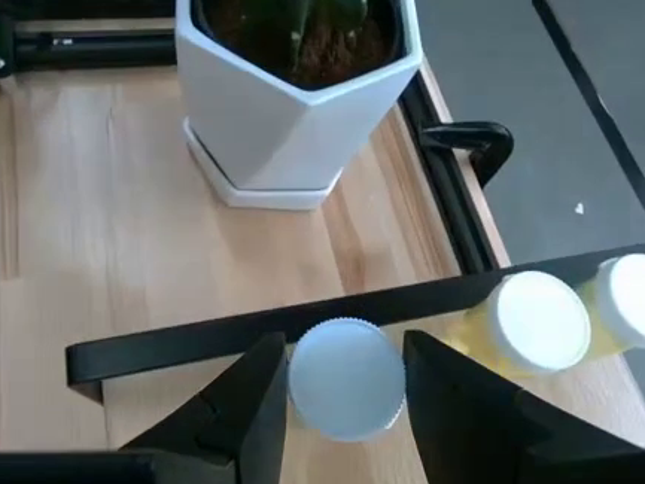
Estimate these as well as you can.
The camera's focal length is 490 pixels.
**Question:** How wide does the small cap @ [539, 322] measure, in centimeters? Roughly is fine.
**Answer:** 3 cm

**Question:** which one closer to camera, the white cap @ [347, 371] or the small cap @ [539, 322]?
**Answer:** the white cap

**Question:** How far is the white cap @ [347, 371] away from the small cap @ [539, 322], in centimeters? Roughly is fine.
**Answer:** 6 cm

